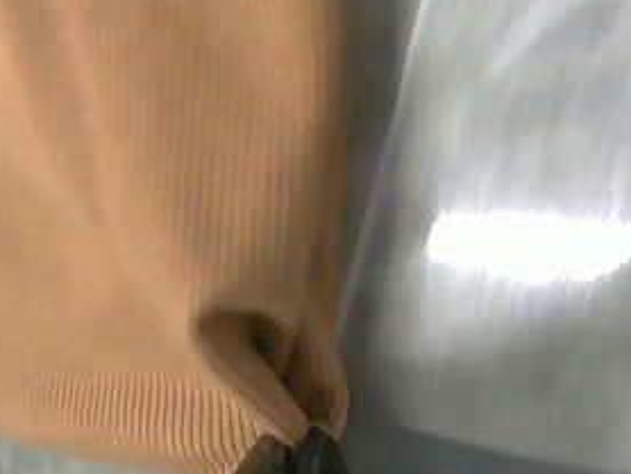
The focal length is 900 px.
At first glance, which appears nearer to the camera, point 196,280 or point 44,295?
point 196,280

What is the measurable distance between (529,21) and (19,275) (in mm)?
118

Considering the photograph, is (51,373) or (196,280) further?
(51,373)

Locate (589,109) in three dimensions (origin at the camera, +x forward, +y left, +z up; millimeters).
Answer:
(114, -34, 16)

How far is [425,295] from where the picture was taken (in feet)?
0.445

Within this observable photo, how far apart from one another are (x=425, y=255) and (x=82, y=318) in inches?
2.94

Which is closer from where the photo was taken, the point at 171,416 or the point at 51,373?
the point at 171,416

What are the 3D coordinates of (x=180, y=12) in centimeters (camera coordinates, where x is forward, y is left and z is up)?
(13.8, 2.0, 3.3)

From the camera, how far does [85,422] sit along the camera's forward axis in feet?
0.582

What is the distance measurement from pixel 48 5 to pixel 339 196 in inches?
2.40

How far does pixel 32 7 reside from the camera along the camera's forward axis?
0.523 ft

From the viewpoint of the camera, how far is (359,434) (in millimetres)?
150

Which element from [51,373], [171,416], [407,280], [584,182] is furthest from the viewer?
[51,373]

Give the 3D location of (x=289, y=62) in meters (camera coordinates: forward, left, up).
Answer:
(0.131, 0.004, 0.025)

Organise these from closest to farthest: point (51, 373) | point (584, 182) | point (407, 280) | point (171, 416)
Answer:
1. point (584, 182)
2. point (407, 280)
3. point (171, 416)
4. point (51, 373)

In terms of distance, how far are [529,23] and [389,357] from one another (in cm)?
5.5

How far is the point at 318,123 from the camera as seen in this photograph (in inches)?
5.24

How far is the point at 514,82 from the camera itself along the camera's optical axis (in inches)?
4.72

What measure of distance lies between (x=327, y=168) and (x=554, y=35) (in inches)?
1.50

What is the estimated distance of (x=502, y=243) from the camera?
0.412 ft

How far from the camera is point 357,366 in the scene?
0.482ft

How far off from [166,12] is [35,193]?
0.180 ft

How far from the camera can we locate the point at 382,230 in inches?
5.43
